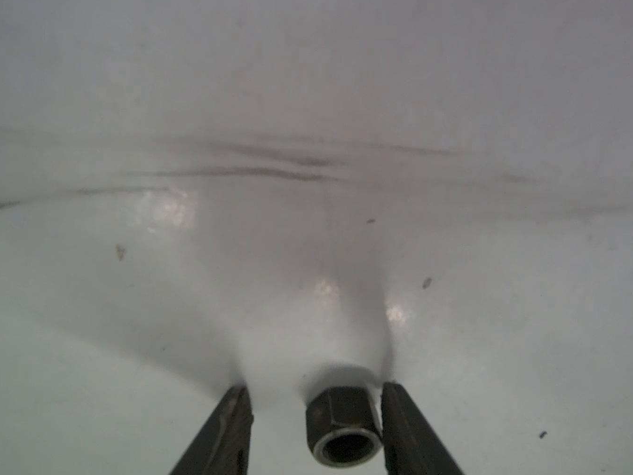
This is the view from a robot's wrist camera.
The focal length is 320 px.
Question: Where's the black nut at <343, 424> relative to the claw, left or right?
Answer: right

